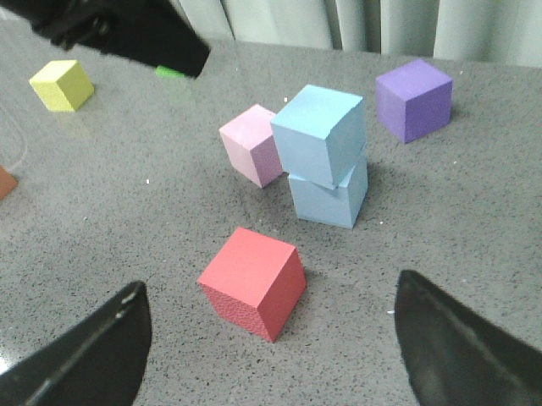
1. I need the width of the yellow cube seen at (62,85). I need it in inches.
Close to 3.5 inches.
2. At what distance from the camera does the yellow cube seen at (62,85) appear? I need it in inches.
27.0 inches from the camera.
